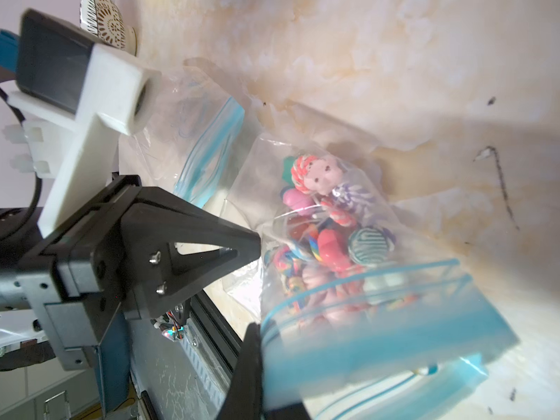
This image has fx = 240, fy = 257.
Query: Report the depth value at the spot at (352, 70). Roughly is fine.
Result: 14 centimeters
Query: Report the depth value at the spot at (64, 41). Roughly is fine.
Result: 9 centimeters
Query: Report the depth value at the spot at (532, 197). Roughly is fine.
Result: 10 centimeters
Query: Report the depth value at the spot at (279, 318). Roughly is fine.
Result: 9 centimeters
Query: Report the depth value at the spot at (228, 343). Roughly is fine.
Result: 29 centimeters
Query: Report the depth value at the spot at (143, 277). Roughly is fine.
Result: 13 centimeters
